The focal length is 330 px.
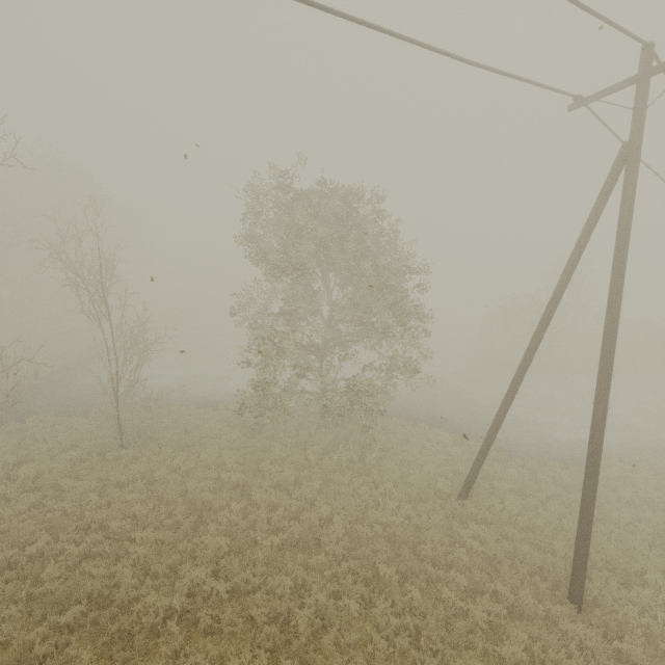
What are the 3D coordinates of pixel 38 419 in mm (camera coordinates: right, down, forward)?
(-13490, 3987, 15281)

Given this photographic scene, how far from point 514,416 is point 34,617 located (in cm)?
2110

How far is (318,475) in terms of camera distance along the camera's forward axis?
40.5 feet

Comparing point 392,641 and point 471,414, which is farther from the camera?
point 471,414

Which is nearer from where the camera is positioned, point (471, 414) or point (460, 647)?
point (460, 647)

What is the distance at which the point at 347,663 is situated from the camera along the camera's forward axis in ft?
22.2

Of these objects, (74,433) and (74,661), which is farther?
(74,433)

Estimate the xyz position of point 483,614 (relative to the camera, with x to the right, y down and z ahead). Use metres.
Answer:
(3.33, 6.21, 7.32)

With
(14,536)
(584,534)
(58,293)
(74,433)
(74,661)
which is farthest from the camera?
(58,293)

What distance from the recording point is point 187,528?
9633mm

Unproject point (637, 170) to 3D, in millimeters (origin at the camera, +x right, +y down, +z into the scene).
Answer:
(6202, -3286, 6762)

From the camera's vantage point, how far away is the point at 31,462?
11625 mm

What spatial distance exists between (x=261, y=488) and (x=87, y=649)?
5.68 m

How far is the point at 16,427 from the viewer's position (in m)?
14.8

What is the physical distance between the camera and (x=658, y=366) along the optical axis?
105 ft

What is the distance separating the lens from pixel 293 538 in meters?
9.48

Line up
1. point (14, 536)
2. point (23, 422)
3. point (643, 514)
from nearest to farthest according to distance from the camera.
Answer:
point (14, 536)
point (643, 514)
point (23, 422)

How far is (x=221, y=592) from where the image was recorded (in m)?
7.58

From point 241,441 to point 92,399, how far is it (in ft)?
34.4

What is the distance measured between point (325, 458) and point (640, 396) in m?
25.6

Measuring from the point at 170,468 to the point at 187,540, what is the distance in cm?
352

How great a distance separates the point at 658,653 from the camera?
7.21 metres
